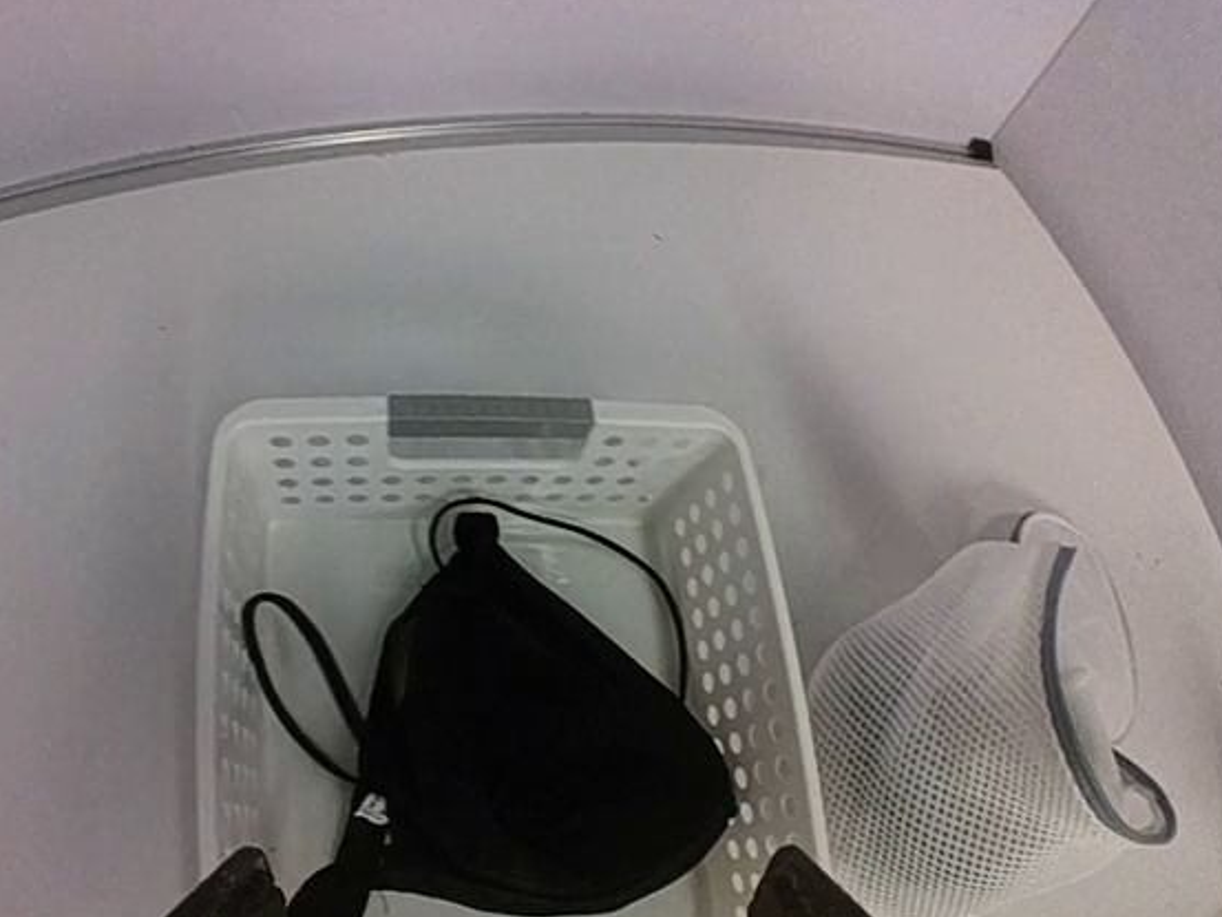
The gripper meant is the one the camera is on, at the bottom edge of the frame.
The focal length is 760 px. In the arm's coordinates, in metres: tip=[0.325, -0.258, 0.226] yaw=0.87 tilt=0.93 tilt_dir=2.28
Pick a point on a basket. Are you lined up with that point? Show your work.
Basket: pixel (328, 489)
Going straight down, the gripper lands at: (432, 874)
Gap right in the image ≈ -0.046 m
Gap up in the image ≈ 0.152 m
Image right, in the arm's axes = (cos(yaw), sin(yaw)) = (cos(0.87), sin(0.87)) = (0.645, 0.764)
Image up, in the arm's axes = (-sin(yaw), cos(yaw)) = (-0.764, 0.645)
Move = gap right × image right + gap up × image up = -0.046 × (0.645, 0.764) + 0.152 × (-0.764, 0.645) = (-0.146, 0.063) m
Target = tip + move = (0.325, -0.258) + (-0.146, 0.063) = (0.179, -0.195) m
Distance to move = √((-0.146)² + 0.063²) = 0.159 m
Lined up (within 0.02 m)? 0.159 ≥ 0.02, so no
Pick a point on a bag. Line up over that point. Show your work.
Bag: pixel (538, 781)
Going straight down, the gripper lands at: (432, 874)
Gap right in the image ≈ 0.037 m
Gap up in the image ≈ 0.032 m
Image right, in the arm's axes = (cos(yaw), sin(yaw)) = (cos(0.87), sin(0.87)) = (0.645, 0.764)
Image up, in the arm's axes = (-sin(yaw), cos(yaw)) = (-0.764, 0.645)
Move = gap right × image right + gap up × image up = 0.037 × (0.645, 0.764) + 0.032 × (-0.764, 0.645) = (-0.001, 0.049) m
Target = tip + move = (0.325, -0.258) + (-0.001, 0.049) = (0.324, -0.209) m
Distance to move = √((-0.001)² + 0.049²) = 0.049 m
Lined up before moving (within 0.02 m)? 0.049 ≥ 0.02, so no
